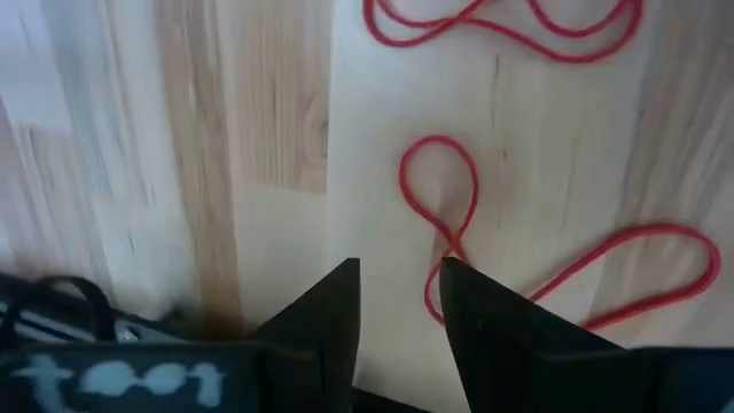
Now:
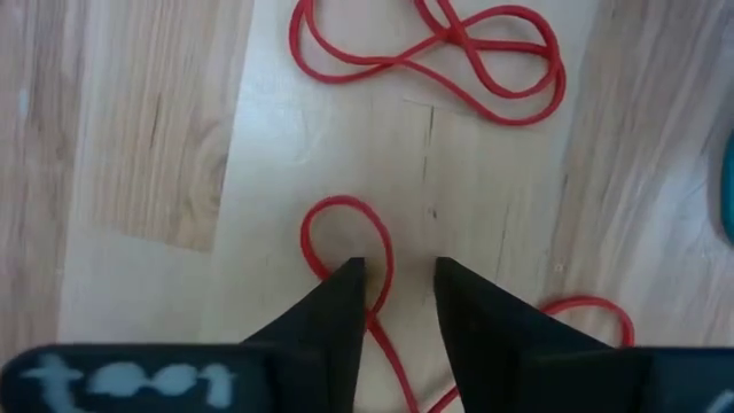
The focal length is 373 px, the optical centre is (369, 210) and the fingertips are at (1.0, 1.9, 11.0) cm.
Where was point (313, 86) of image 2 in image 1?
[388, 52]
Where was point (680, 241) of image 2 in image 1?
out of view
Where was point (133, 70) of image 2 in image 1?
[253, 57]
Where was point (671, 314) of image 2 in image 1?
out of view
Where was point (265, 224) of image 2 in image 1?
[365, 168]
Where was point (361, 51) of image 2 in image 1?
[426, 14]
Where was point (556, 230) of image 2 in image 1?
[630, 161]
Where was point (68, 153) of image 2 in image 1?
[222, 126]
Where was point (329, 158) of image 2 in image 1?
[409, 110]
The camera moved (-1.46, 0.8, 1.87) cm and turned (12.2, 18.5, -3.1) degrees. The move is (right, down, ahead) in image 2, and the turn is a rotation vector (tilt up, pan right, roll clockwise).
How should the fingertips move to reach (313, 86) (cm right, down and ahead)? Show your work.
Match in image 1: (388, 52)
Lens distortion: small
With the camera's turn undone = (388, 52) rotated by (-12.2, -18.5, 3.1) degrees = (274, 134)
Shift in y = 134 − 86 = 48 px
Pixels from centre = 134 − 210 = -76 px
Depth = (focal length × move down − pixels from centre × move ahead) / shift = (373 × 0.8 − (-76) × 1.87) / 48 = (298.4 − (-142.12)) / 48 = 440.52 / 48 = 9.2 cm
Right of the camera = (x − centre x) × depth / focal length = (313 − 369) × 9.2 / 373 = -1.4 cm
Down from the camera = (y − centre y) × depth / focal length = (86 − 210) × 9.2 / 373 = -3.1 cm
From the fingertips = (right, down, depth) − fingertips = (-1.4, -3.1, 9.2) − (1.0, 1.9, 11.0) = (-2.4, -5.0, -1.8) cm
Between the fingers? no
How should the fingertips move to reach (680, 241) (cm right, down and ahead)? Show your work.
Match in image 1: out of view, so can't triangulate
Depth ≈ 9.9 cm
Right of the camera = (x − centre x) × depth / focal length = (680 − 369) × 9.9 / 373 = 8.3 cm
Down from the camera = (y − centre y) × depth / focal length = (241 − 210) × 9.9 / 373 = 0.8 cm
From the fingertips = (right, down, depth) − fingertips = (8.3, 0.8, 9.9) − (1.0, 1.9, 11.0) = (7.3, -1.1, -1.1) cm
Between the fingers? no
